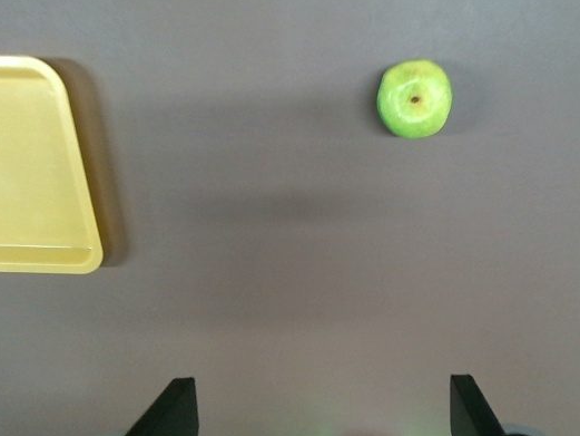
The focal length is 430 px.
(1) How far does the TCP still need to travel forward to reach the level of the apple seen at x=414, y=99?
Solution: 27.0 cm
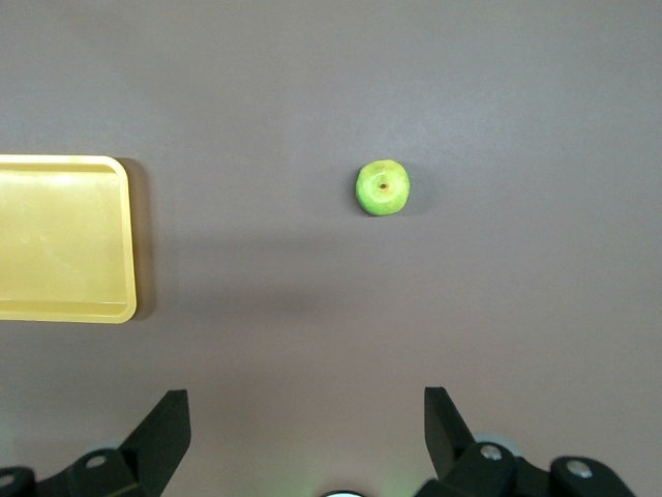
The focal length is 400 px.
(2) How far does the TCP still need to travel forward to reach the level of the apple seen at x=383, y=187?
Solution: 38.8 cm
